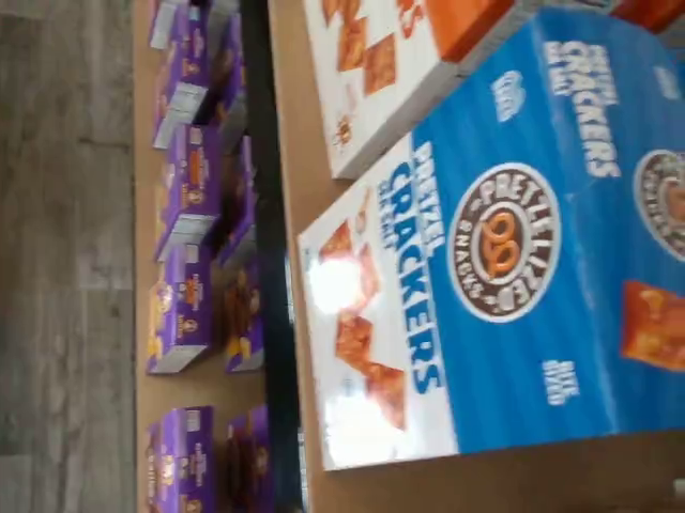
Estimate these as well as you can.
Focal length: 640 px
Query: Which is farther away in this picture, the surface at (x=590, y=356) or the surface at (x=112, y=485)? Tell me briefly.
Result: Farther: the surface at (x=112, y=485)
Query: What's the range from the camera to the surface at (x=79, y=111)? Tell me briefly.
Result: Depth: 113.8 cm.
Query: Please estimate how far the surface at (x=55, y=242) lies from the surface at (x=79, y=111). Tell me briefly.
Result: Around 25.0 cm, point to point.
